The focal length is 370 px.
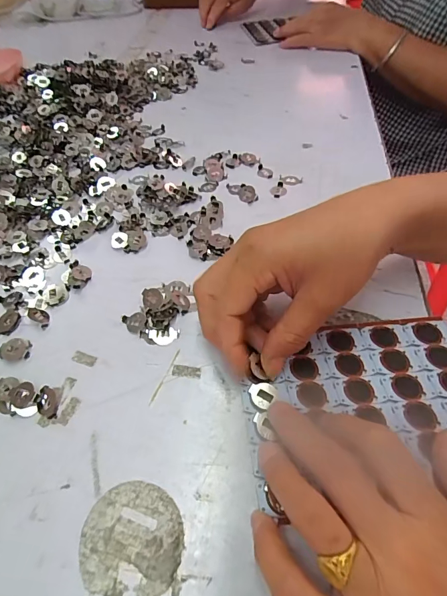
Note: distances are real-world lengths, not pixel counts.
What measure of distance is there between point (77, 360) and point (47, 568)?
11.9 centimetres

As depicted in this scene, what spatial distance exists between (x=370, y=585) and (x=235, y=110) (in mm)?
497

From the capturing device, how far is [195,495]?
0.220m

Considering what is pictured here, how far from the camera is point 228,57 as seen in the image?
0.600 meters

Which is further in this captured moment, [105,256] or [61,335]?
[105,256]

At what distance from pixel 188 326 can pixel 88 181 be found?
0.712 ft

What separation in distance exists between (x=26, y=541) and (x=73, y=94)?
0.543m

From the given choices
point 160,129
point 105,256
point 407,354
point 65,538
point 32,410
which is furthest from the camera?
point 160,129

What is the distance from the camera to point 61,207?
1.186 feet

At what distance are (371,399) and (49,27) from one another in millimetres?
988

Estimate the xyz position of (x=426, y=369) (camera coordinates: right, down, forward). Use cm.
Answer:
(13.1, 4.5, 26.4)

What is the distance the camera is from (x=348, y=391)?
0.837 feet

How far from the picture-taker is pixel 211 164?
0.405m

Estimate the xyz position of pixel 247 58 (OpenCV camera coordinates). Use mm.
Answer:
(39, -404, 605)

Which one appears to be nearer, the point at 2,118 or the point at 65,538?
the point at 65,538

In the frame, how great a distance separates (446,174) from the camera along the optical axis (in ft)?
0.852

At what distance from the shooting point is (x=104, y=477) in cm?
22.3

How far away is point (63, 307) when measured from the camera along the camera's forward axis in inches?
11.61

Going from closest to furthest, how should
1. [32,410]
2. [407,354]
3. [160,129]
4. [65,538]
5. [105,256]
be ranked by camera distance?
1. [65,538]
2. [32,410]
3. [407,354]
4. [105,256]
5. [160,129]

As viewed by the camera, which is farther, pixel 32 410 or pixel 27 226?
pixel 27 226

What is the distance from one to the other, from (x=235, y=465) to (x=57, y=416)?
0.387 feet

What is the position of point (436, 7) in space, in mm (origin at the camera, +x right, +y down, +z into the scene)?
(310, -426, 549)

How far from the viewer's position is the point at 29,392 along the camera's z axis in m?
0.249
